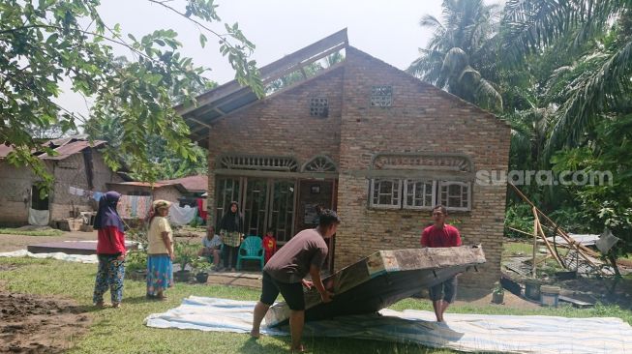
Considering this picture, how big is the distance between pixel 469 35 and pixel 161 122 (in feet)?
81.9

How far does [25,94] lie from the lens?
3.57 meters

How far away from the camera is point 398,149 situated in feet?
31.8

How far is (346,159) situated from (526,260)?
8165mm

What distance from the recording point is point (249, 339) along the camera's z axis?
5172mm

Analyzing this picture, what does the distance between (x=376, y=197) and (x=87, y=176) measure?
1724 cm

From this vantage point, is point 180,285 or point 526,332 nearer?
point 526,332

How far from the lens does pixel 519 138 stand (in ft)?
76.6

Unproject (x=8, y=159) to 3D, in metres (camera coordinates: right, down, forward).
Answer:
(-2.54, -0.15, 3.89)

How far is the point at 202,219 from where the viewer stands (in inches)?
1039

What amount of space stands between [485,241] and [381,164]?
2526 mm

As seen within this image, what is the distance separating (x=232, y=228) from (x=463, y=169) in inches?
202

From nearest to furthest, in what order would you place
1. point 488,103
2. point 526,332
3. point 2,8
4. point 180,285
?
point 2,8, point 526,332, point 180,285, point 488,103

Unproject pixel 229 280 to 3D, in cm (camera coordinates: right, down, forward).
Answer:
(-169, 205, 926)

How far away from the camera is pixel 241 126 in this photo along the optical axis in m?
11.2

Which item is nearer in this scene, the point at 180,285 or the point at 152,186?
the point at 152,186

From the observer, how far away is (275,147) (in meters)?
11.0

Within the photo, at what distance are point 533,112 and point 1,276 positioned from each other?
77.8 feet

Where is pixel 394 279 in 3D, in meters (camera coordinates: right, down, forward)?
(0.78, 1.02, 4.71)

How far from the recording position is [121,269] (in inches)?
256

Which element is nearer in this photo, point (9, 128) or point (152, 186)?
point (9, 128)

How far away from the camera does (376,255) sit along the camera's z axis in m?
4.40

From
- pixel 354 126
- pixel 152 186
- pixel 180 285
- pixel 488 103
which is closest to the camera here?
pixel 152 186
